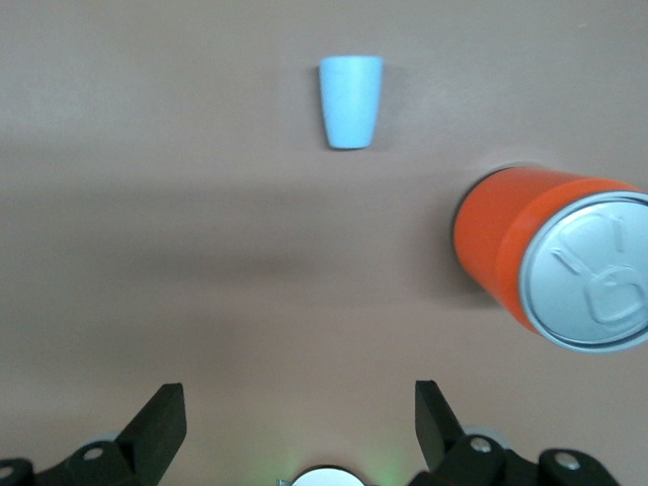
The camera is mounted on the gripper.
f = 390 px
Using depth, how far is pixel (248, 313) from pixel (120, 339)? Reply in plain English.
Just about 21.9 centimetres.

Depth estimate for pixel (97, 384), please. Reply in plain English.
About 65.8 centimetres from the camera.

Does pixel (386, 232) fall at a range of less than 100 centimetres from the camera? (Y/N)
Y

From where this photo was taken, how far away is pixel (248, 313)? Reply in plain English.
Close to 61.3 centimetres.

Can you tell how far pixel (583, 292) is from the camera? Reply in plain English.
Approximately 37.4 centimetres.

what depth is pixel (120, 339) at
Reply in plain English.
Approximately 63.3 centimetres.

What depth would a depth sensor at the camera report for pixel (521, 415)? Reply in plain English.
Looks like 64.6 centimetres.

